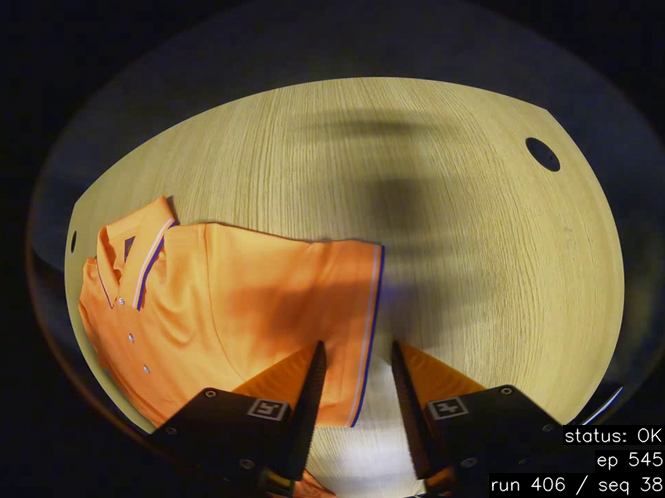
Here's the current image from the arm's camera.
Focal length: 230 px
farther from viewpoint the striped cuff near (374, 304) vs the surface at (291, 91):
surface at (291, 91)
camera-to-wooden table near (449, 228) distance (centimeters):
14.3
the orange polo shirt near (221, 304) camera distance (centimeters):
15.0
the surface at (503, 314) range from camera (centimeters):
12.5
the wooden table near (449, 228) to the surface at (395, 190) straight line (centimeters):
5.1
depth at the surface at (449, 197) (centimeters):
14.8
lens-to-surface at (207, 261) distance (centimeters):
15.9
